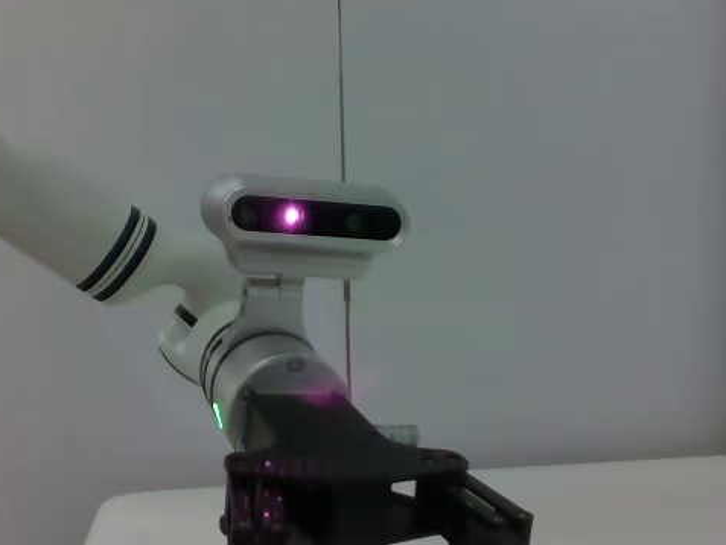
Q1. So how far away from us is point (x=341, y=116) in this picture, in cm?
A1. 79.3 centimetres.

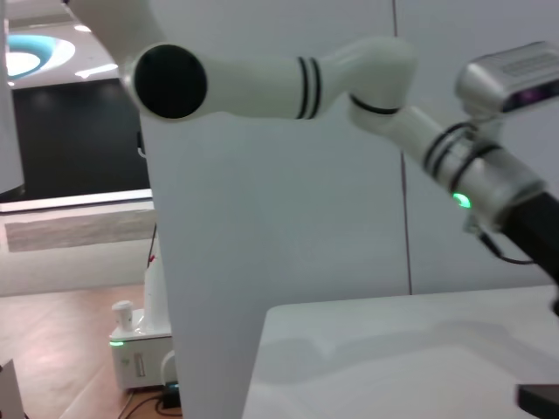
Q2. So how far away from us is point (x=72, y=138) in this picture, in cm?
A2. 434.0 centimetres.

